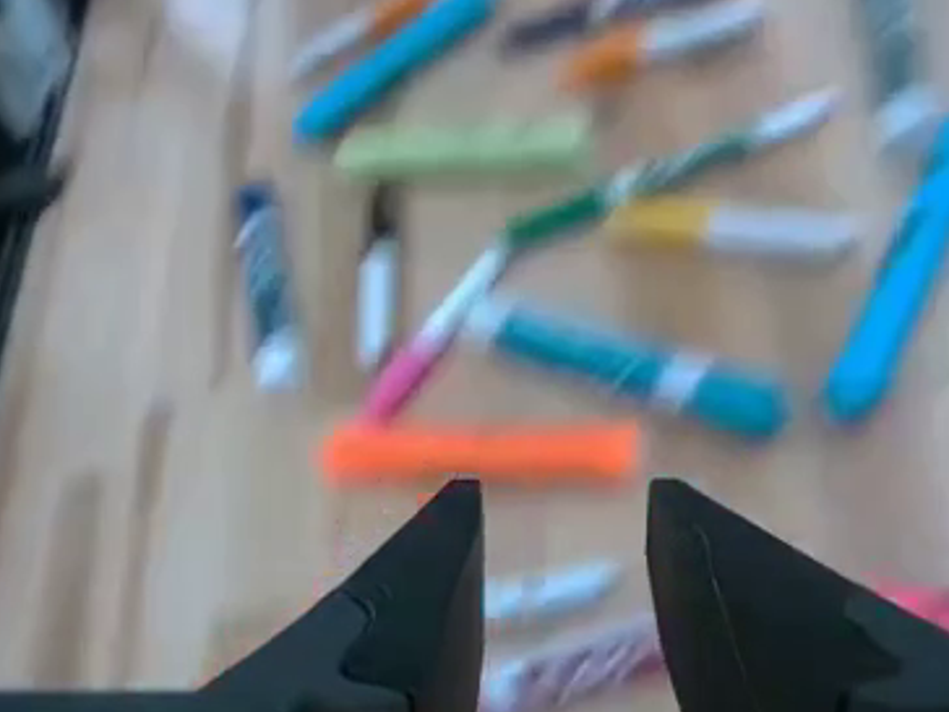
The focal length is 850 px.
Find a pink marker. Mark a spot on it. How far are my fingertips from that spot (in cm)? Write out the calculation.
Where the fingertips would meet: pixel (565, 505), depth ≈ 10.9 cm
Pink marker: pixel (402, 379), depth ≈ 33.5 cm
Forward = object depth − fingertip depth = 33.5 − 10.9 = 22.6 cm
Right of the fingertips ≈ -4.2 cm
Down from the fingertips ≈ -1.1 cm
Total distance = √(forward² + right² + down²) = √(22.6² + (-4.2)² + (-1.1)²) = 23.0 cm
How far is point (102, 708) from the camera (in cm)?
3.6
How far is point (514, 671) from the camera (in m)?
0.272
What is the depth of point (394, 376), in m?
0.335
